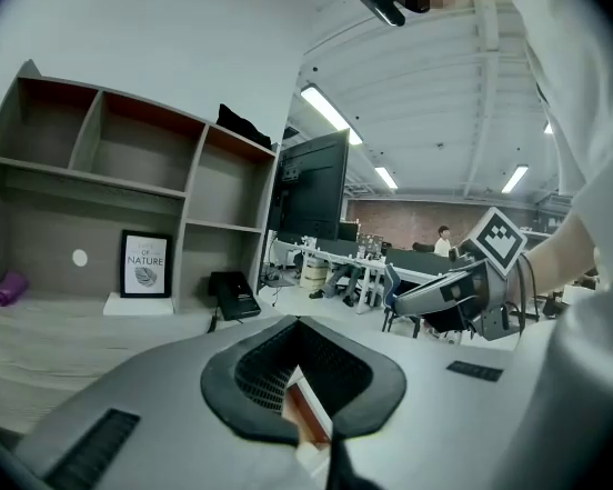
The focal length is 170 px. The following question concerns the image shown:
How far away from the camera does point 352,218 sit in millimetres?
5307

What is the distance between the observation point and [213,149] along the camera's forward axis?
19.06 inches

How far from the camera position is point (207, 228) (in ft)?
1.74

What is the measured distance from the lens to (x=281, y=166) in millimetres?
1140

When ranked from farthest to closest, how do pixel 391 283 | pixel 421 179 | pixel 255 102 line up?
pixel 421 179, pixel 391 283, pixel 255 102

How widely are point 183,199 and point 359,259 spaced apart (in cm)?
229.8

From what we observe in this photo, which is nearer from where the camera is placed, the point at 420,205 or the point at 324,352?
the point at 324,352

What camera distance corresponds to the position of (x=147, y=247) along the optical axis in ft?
1.27

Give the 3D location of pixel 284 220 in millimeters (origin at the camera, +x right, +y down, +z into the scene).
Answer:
(-157, -177, 1186)

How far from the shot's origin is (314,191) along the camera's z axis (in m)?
1.01

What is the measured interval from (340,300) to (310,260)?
0.88 metres

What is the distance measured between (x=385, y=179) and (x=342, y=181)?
3.04 m

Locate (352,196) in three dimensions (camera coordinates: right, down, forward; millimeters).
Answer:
(1466, -1527, 5005)

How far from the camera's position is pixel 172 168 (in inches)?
15.87

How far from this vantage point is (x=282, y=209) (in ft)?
3.95

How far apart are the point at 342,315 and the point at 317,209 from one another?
177.4 cm

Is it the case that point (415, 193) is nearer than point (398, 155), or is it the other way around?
point (398, 155)

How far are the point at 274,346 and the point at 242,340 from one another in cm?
1.9

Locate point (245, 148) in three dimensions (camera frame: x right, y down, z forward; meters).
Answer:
(-0.207, -0.330, 0.491)

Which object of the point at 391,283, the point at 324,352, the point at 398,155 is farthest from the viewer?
the point at 398,155

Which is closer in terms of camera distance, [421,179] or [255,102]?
[255,102]

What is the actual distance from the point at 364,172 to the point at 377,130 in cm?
155.8

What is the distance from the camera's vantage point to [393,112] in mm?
1753
